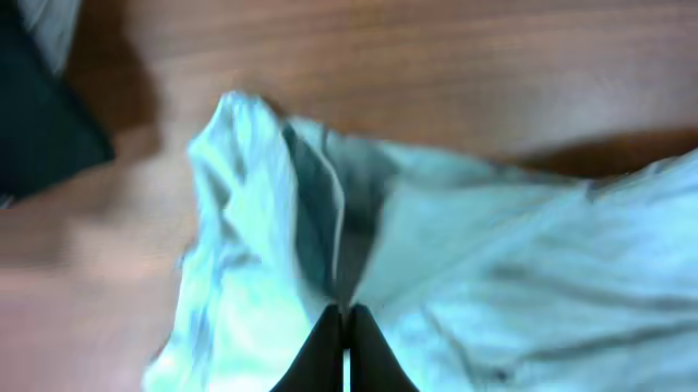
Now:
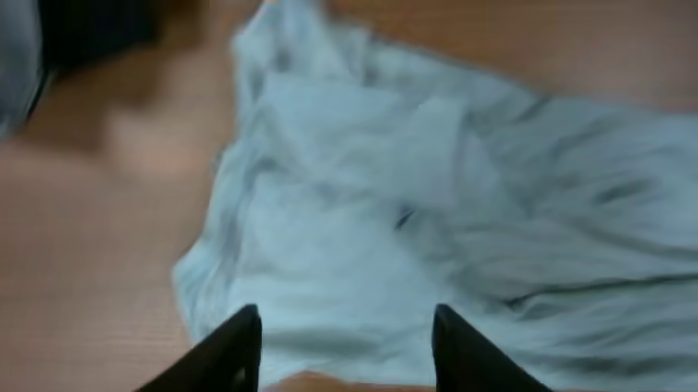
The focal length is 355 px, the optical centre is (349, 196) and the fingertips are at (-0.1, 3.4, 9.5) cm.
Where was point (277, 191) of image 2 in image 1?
[246, 286]
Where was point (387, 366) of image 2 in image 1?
out of view
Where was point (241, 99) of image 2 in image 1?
[201, 202]
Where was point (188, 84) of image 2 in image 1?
[148, 188]
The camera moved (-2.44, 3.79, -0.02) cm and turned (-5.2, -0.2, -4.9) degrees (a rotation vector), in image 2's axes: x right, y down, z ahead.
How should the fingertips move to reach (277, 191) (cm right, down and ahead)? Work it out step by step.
In image 1: (246, 286)
Lens distortion: small
Without the rotation = (246, 286) rotated by (5.2, 0.2, 4.9) degrees = (243, 244)
Disparity in y = 244 - 191 = 53 px
Pixels from centre = 244 - 196 = 48 px
Depth = (focal length × move down - pixels from centre × move ahead) / disparity = (355 × 3.79 - 48 × (-0.02)) / 53 = (1345.45 - (-0.96)) / 53 = 1346.41 / 53 = 25.4 cm
Right of the camera = (x - centre x) × depth / focal length = (277 - 349) × 25.4 / 355 = -5.2 cm
Down from the camera = (y - centre y) × depth / focal length = (191 - 196) × 25.4 / 355 = -0.4 cm
From the fingertips = (right, down, depth) - fingertips = (-5.2, -0.4, 25.4) - (-0.1, 3.4, 9.5) = (-5.1, -3.8, 15.9) cm
If I closed now, would that point be between the fingertips? no
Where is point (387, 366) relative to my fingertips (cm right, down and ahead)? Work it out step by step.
In image 1: out of view, so can't triangulate
Estimated depth ≈ 30.1 cm
Right of the camera = (x - centre x) × depth / focal length = (387 - 349) × 30.1 / 355 = 3.2 cm
Down from the camera = (y - centre y) × depth / focal length = (366 - 196) × 30.1 / 355 = 14.4 cm
From the fingertips = (right, down, depth) - fingertips = (3.2, 14.4, 30.1) - (-0.1, 3.4, 9.5) = (3.3, 11.0, 20.6) cm
If I closed now, would that point be between the fingertips? no
